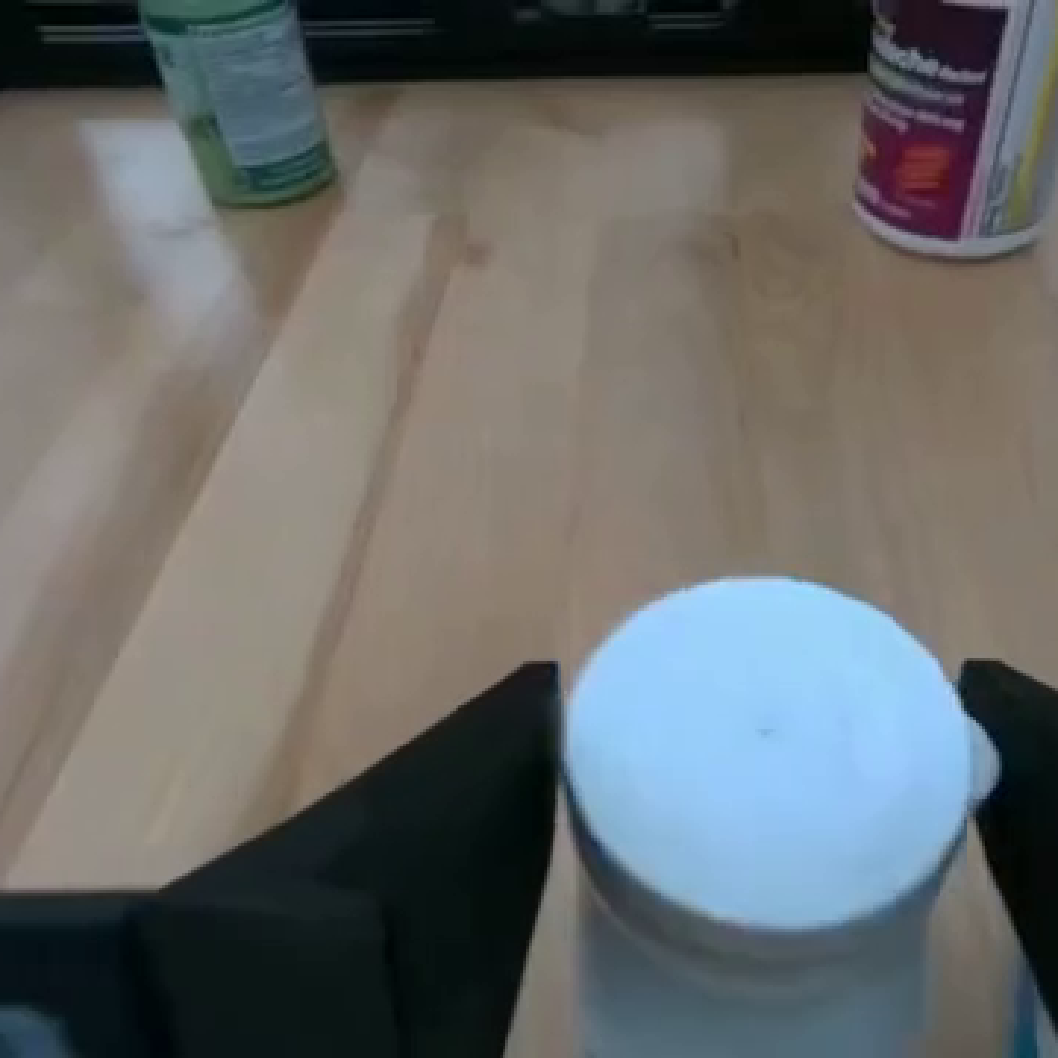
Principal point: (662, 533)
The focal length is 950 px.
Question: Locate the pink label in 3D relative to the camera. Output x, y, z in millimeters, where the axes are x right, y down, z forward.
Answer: (75, -136, 271)

